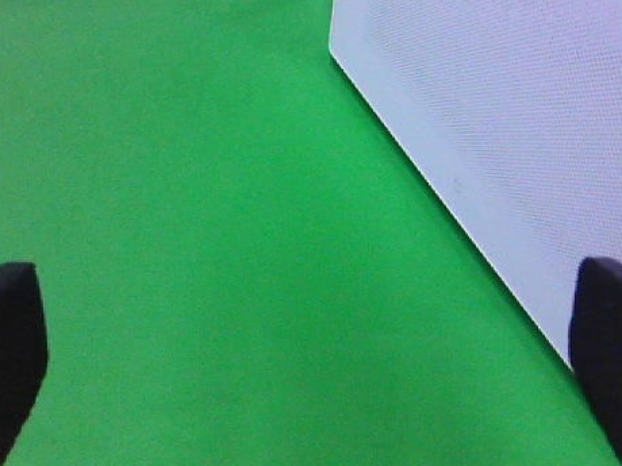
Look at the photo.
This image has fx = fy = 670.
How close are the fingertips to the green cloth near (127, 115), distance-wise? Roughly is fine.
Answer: around 16in
